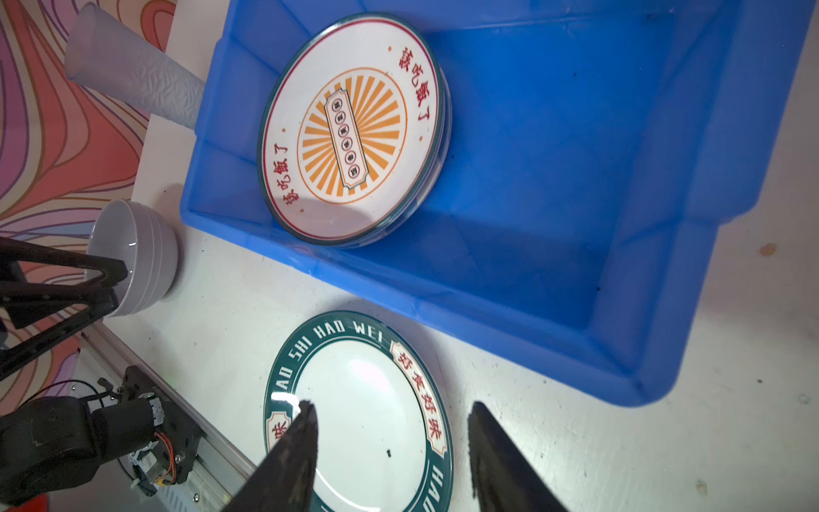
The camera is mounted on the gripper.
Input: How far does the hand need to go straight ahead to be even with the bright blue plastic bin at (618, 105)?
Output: 0.160 metres
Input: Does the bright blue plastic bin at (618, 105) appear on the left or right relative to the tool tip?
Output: Right
